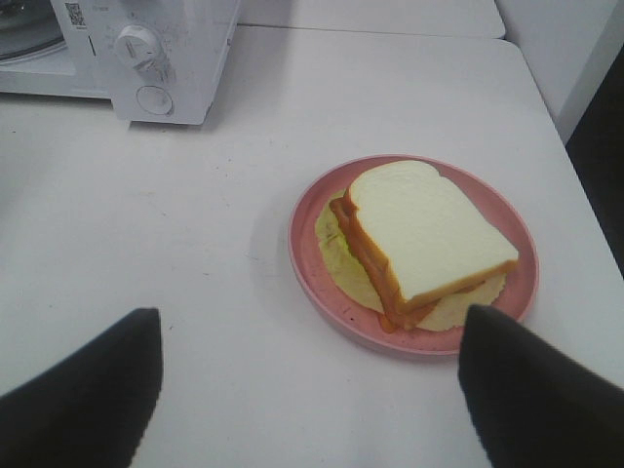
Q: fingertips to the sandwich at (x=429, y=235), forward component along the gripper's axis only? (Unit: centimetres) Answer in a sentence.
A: Counting only the direction the gripper points, the sandwich at (x=429, y=235) is ahead of the jaw tips by 24.7 cm.
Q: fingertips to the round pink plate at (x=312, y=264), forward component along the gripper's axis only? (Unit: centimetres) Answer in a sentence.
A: Counting only the direction the gripper points, the round pink plate at (x=312, y=264) is ahead of the jaw tips by 26.7 cm.
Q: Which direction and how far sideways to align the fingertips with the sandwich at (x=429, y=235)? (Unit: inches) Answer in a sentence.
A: The arm's lateral step to align the jaws with the sandwich at (x=429, y=235) is 3.8 in to the right.
